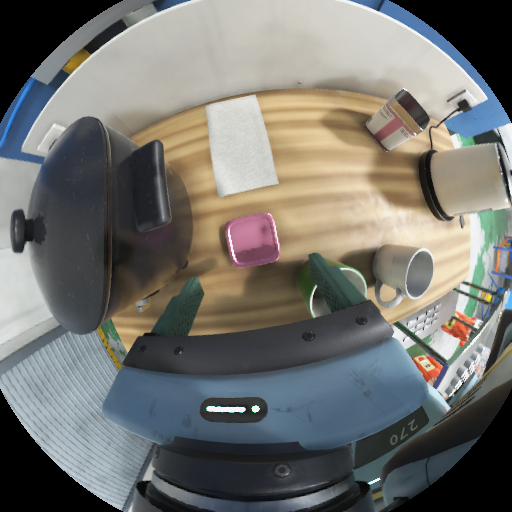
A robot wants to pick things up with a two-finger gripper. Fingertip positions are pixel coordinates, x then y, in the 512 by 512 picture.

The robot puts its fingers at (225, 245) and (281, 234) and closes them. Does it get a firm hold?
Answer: Yes

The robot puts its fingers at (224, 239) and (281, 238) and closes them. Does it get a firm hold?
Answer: Yes

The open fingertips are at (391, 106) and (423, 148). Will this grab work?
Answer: No

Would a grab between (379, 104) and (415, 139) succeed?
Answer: Yes

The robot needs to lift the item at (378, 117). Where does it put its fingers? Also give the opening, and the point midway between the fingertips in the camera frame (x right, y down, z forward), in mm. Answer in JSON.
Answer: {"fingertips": [[379, 101], [413, 143]], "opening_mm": 89, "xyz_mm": [232, -221, 154]}

